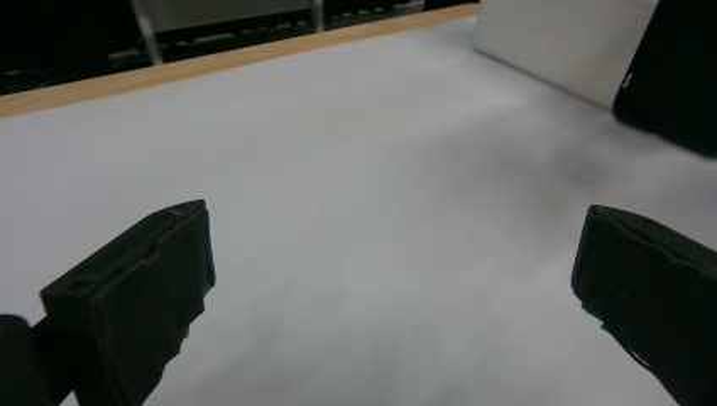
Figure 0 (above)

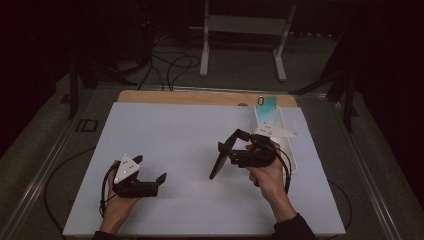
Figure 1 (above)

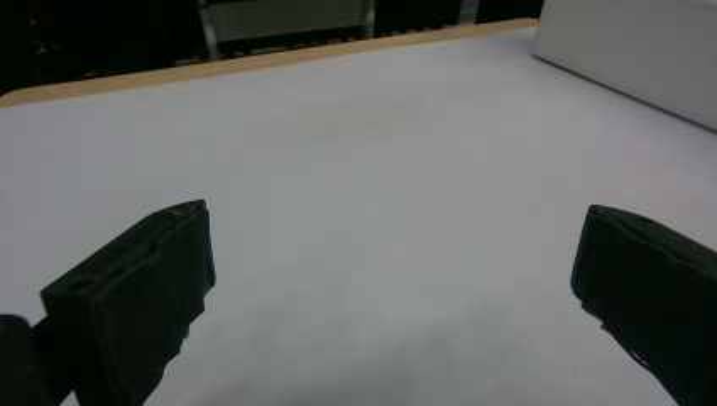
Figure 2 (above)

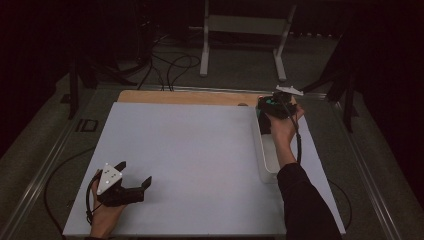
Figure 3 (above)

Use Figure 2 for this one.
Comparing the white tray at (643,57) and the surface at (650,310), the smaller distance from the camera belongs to the surface at (650,310).
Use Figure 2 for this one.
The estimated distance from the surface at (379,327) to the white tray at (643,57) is 37 cm.
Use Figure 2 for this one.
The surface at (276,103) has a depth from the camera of 34 cm.
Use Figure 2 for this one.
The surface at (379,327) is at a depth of 17 cm.
